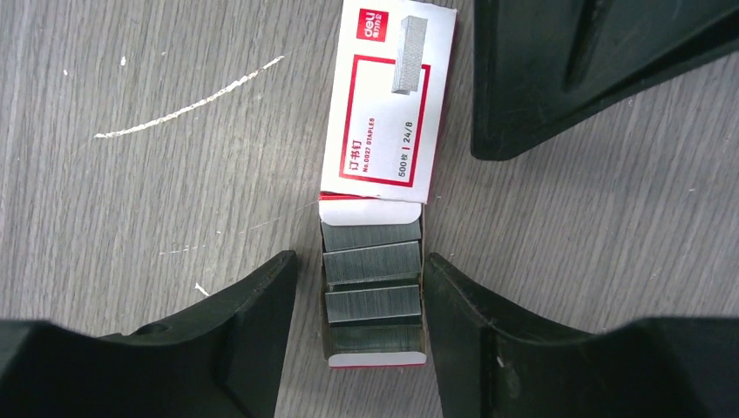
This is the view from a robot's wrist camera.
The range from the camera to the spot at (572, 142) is 14 cm.
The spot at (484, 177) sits 15 cm from the camera.
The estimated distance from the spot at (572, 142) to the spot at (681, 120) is 4 cm.
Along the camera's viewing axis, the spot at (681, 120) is 14 cm out.
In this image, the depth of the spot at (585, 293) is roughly 15 cm.
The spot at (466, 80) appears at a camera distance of 14 cm.
